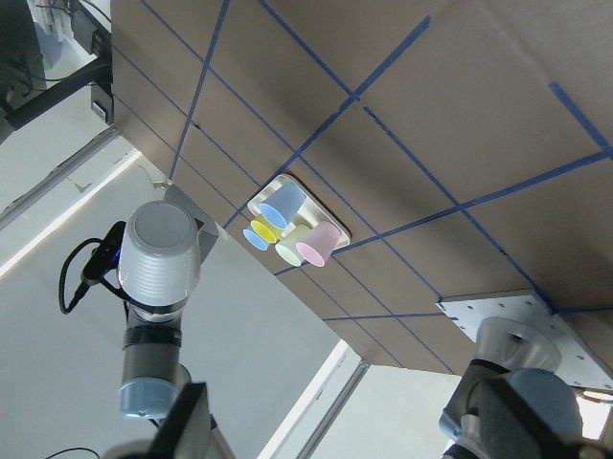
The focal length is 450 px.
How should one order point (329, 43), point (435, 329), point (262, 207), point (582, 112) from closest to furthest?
point (582, 112) < point (329, 43) < point (262, 207) < point (435, 329)

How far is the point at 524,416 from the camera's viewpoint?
11.9 centimetres

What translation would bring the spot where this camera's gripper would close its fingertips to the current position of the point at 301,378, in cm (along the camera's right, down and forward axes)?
(-5.4, 80.9, 243.5)

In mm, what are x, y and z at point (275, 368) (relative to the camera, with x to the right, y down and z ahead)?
(-190, 796, 2548)

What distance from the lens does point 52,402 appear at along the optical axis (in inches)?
87.33

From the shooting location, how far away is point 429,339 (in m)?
1.125

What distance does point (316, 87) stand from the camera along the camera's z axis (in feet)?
2.297

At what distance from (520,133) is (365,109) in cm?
22.6

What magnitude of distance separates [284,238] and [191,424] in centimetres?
94.5

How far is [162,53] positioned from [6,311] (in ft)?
6.299

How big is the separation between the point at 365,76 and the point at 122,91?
0.830 metres

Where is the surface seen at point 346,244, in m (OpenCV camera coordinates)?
(0.085, 0.033, 1.010)

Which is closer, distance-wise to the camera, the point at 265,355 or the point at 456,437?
the point at 456,437

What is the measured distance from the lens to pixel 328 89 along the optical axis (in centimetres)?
68.6

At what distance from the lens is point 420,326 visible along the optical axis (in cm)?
110.1

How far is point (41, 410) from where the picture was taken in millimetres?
2195

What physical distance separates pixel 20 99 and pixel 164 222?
94.4 centimetres

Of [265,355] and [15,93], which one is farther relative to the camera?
[265,355]

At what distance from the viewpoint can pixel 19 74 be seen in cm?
112.8

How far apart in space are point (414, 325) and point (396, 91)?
68.7 centimetres

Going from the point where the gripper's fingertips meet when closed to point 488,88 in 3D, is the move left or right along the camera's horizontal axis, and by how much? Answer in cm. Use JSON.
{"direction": "right", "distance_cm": 19.7}

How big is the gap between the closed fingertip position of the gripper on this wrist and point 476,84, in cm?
46.7

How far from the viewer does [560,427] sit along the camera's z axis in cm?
59.3

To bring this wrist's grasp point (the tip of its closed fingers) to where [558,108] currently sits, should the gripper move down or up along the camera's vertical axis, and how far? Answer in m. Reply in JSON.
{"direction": "up", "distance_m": 0.189}

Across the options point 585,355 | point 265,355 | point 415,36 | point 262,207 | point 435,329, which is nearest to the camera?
point 415,36

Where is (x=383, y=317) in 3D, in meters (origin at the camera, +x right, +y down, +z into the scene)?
(0.204, 0.241, 1.214)

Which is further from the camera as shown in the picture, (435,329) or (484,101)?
(435,329)
